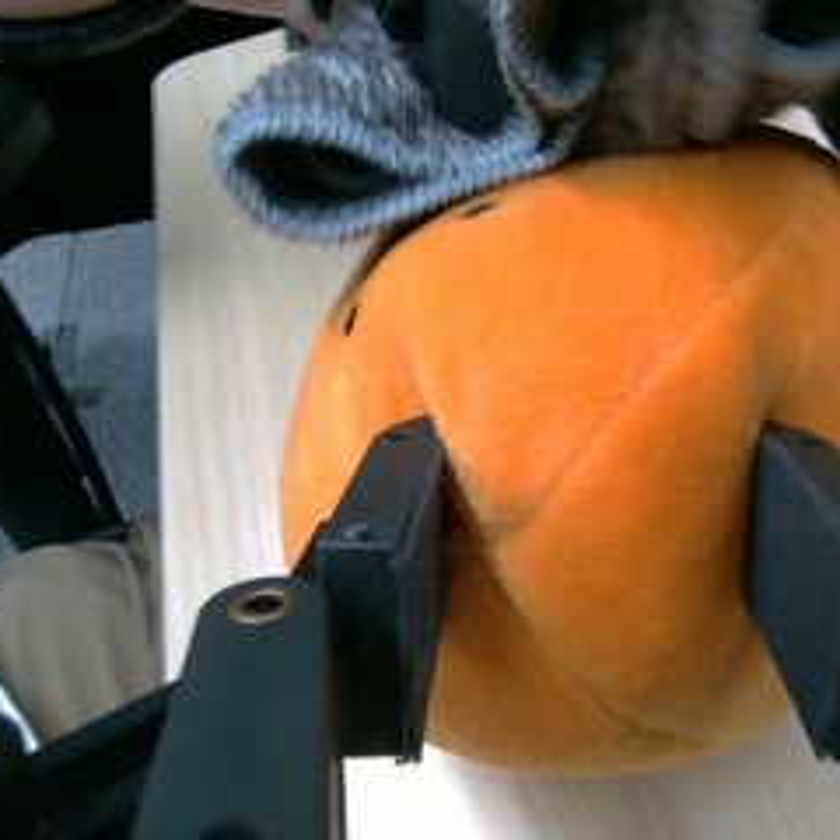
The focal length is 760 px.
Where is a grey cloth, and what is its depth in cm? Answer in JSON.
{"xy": [649, 75], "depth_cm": 10.8}
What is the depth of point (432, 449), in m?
0.090
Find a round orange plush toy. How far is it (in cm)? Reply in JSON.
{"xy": [652, 302], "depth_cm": 8.7}
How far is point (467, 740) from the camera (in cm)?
10.4
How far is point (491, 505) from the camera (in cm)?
8.8
